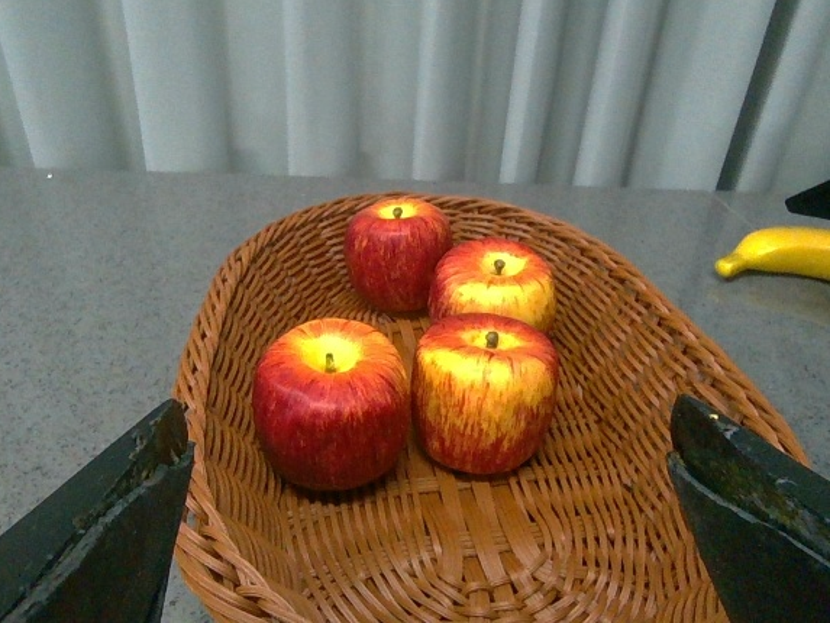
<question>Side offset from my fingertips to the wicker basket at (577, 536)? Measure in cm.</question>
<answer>right: 7.9</answer>
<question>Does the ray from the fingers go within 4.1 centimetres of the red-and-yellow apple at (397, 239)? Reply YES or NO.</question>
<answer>NO</answer>
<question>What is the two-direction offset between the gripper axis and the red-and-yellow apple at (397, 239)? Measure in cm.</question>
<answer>right: 1.0; down: 7.9</answer>
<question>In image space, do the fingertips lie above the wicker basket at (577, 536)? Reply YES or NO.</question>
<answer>YES</answer>
